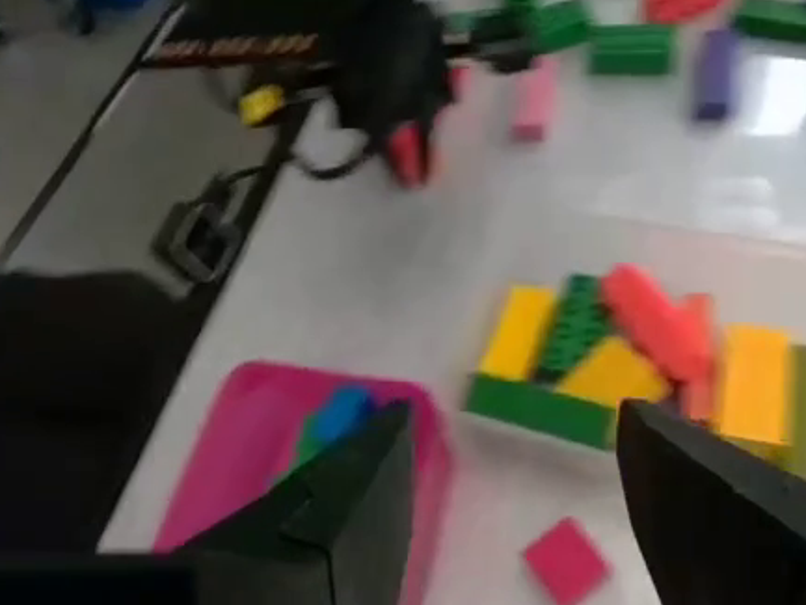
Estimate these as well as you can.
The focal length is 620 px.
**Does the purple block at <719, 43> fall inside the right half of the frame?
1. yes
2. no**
1. yes

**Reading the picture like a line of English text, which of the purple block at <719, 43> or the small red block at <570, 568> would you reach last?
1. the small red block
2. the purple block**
2. the purple block

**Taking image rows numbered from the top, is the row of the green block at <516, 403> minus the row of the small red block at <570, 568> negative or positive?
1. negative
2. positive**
1. negative

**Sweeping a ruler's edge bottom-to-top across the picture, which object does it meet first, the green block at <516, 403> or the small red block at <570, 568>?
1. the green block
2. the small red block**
2. the small red block

